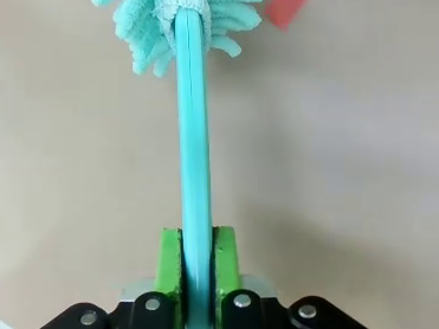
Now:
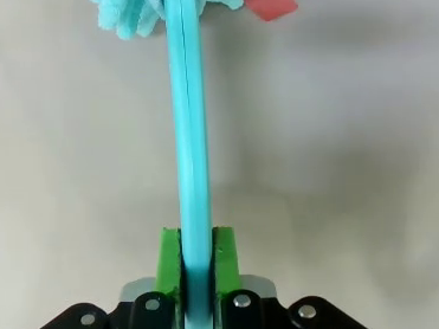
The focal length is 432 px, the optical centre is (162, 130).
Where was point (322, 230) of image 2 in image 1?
[363, 192]
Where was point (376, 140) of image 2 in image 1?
[424, 134]
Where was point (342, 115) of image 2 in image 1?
[406, 108]
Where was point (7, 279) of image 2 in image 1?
[61, 167]
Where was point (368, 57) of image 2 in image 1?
[436, 74]
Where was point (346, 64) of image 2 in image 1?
[419, 73]
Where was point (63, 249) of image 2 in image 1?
[135, 150]
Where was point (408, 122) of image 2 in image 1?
out of view
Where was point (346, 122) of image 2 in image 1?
[407, 114]
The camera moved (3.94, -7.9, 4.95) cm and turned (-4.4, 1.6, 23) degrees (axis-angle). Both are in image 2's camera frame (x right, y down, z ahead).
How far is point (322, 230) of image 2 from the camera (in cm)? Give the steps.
Match in image 1: (363, 192)
Lens distortion: too large to triangulate
Estimated depth ~ 19.9 cm
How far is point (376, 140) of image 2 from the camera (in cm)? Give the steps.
Match in image 1: (424, 134)
Lens distortion: too large to triangulate
Estimated depth ~ 17.9 cm
